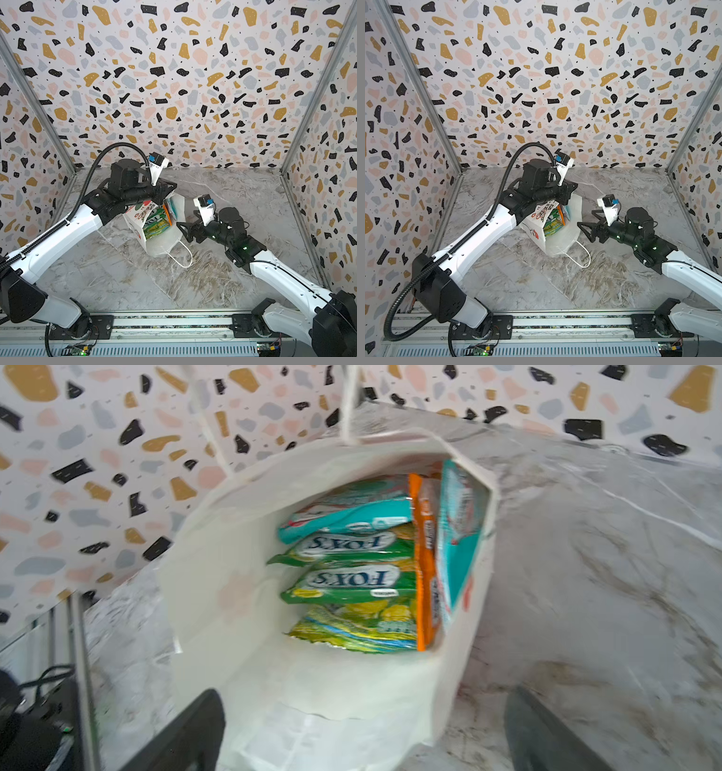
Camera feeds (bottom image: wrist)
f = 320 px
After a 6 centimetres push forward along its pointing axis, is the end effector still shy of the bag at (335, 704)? Yes.
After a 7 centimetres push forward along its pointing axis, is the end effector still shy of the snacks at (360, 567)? Yes.
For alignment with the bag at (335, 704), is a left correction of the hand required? Yes.
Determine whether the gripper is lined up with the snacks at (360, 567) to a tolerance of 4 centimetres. No.
